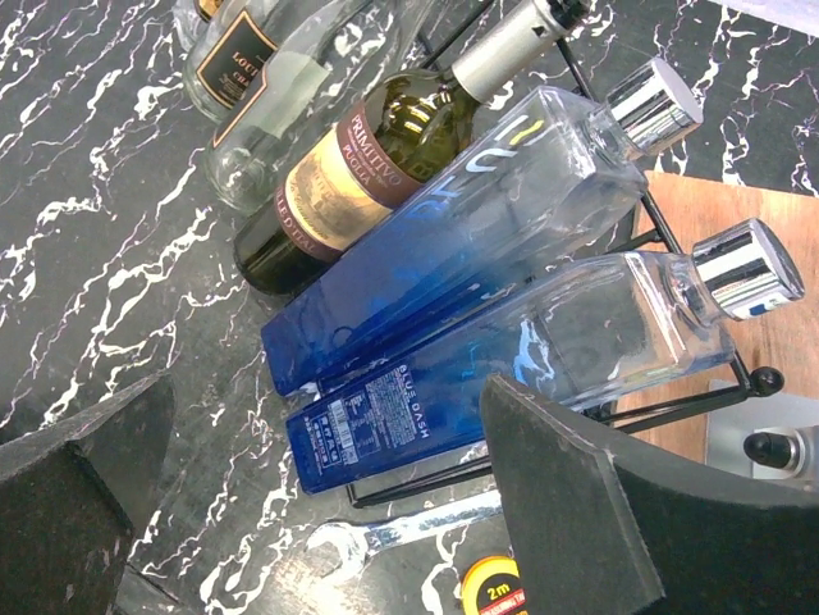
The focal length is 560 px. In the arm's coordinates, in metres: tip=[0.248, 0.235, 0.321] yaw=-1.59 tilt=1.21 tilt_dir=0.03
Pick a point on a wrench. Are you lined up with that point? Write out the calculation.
Wrench: at (361, 541)
Going straight down, the gripper lands at: (369, 450)
Offset right in the picture ≈ -0.014 m
Offset up in the picture ≈ -0.058 m
Picture right, in the arm's axes = (cos(yaw), sin(yaw)) = (cos(-1.59), sin(-1.59)) = (-0.019, -1.000)
Picture up, in the arm's axes = (-sin(yaw), cos(yaw)) = (1.000, -0.019)
Move = offset right × picture right + offset up × picture up = -0.014 × (-0.019, -1.000) + (-0.058) × (1.000, -0.019) = (-0.058, 0.015) m
Goal = tip + move = (0.248, 0.235) + (-0.058, 0.015) = (0.190, 0.250) m
Distance to move = √((-0.058)² + 0.015²) = 0.060 m
Lined up (within 0.02 m)? 0.060 ≥ 0.02, so no
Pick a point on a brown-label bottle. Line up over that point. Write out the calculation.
Brown-label bottle: at (346, 186)
Going straight down, the gripper lands at: (369, 450)
Offset right in the picture ≈ -0.007 m
Offset up in the picture ≈ 0.160 m
Picture right, in the arm's axes = (cos(yaw), sin(yaw)) = (cos(-1.59), sin(-1.59)) = (-0.019, -1.000)
Picture up, in the arm's axes = (-sin(yaw), cos(yaw)) = (1.000, -0.019)
Move = offset right × picture right + offset up × picture up = -0.007 × (-0.019, -1.000) + 0.160 × (1.000, -0.019) = (0.160, 0.004) m
Goal = tip + move = (0.248, 0.235) + (0.160, 0.004) = (0.408, 0.239) m
Distance to move = √(0.160² + 0.004²) = 0.160 m
Lined up already (within 0.02 m)? 0.160 ≥ 0.02, so no
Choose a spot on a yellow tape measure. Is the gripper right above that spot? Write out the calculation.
Yellow tape measure: at (503, 588)
Going straight down, the gripper lands at: (369, 450)
Offset right in the picture ≈ 0.086 m
Offset up in the picture ≈ -0.089 m
Picture right, in the arm's axes = (cos(yaw), sin(yaw)) = (cos(-1.59), sin(-1.59)) = (-0.019, -1.000)
Picture up, in the arm's axes = (-sin(yaw), cos(yaw)) = (1.000, -0.019)
Move = offset right × picture right + offset up × picture up = 0.086 × (-0.019, -1.000) + (-0.089) × (1.000, -0.019) = (-0.091, -0.084) m
Goal = tip + move = (0.248, 0.235) + (-0.091, -0.084) = (0.157, 0.151) m
Distance to move = √((-0.091)² + (-0.084)²) = 0.124 m
Lined up (within 0.02 m)? 0.124 ≥ 0.02, so no
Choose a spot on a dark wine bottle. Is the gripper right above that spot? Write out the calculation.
Dark wine bottle: at (402, 135)
Going straight down, the gripper lands at: (369, 450)
Offset right in the picture ≈ 0.029 m
Offset up in the picture ≈ 0.178 m
Picture right, in the arm's axes = (cos(yaw), sin(yaw)) = (cos(-1.59), sin(-1.59)) = (-0.019, -1.000)
Picture up, in the arm's axes = (-sin(yaw), cos(yaw)) = (1.000, -0.019)
Move = offset right × picture right + offset up × picture up = 0.029 × (-0.019, -1.000) + 0.178 × (1.000, -0.019) = (0.177, -0.032) m
Goal = tip + move = (0.248, 0.235) + (0.177, -0.032) = (0.425, 0.203) m
Distance to move = √(0.177² + (-0.032)²) = 0.180 m
Lined up (within 0.02 m)? 0.180 ≥ 0.02, so no
